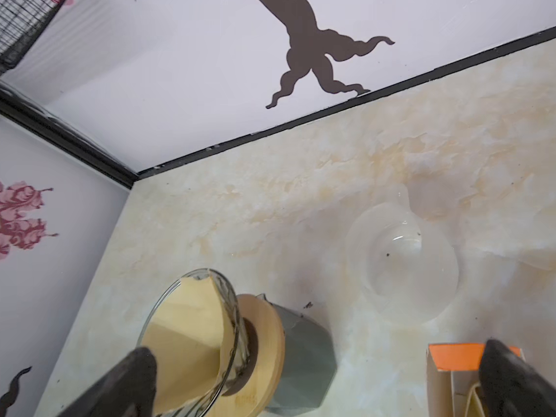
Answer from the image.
1. Let me know the depth of the spot at (461, 130).
A. 68.0 centimetres B. 38.3 centimetres
B
2. What is the distance between the camera and the spot at (553, 221)?
A. 28.8 centimetres B. 13.9 centimetres
A
3. Which is more close to camera, the spot at (212, 20) or the spot at (394, 255)?
A. the spot at (394, 255) B. the spot at (212, 20)
A
4. Figure out whether the spot at (9, 226) or the spot at (303, 181) is nearer the camera.
A. the spot at (9, 226) B. the spot at (303, 181)
B
5. What's the spatial distance between the spot at (553, 221) and the spot at (270, 198)?
A. 19.0 centimetres B. 37.2 centimetres
B
6. Give me the range from the camera to the spot at (270, 198).
A. 53.9 centimetres B. 92.7 centimetres
A
